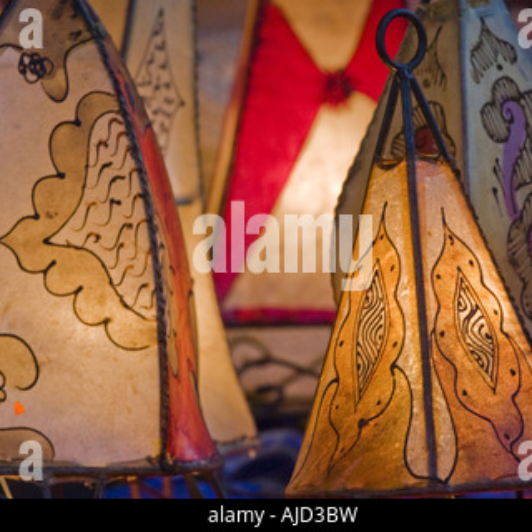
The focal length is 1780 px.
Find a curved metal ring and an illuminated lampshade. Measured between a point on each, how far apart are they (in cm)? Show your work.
Curved metal ring: at (383, 39), depth ≈ 92.8 cm
Illuminated lampshade: at (428, 344), depth ≈ 91.2 cm
Gap in the image plane ≈ 16.0 cm
Depth gap = 92.8 − 91.2 = 1.6 cm
Total distance = √(gap in the image plane² + depth gap²) = √(16.0² + 1.6²) = 16.1 cm
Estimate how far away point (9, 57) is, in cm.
100.4
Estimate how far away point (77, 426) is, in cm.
96.0
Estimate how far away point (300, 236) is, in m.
1.376
